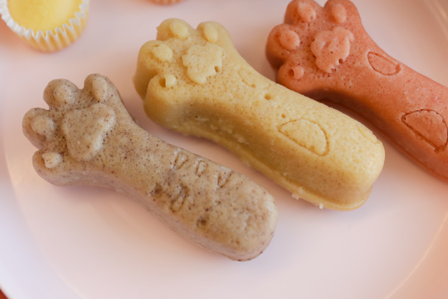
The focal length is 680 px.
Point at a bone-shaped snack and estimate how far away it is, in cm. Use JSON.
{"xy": [147, 169], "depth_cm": 21.2}
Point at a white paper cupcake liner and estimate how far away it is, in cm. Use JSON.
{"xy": [59, 31], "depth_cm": 23.0}
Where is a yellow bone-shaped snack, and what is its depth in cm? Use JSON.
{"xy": [255, 117], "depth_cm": 21.8}
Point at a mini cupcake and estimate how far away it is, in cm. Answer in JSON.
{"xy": [44, 1], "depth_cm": 23.1}
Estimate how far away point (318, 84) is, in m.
0.229
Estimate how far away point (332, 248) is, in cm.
21.4
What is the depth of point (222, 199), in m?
0.208
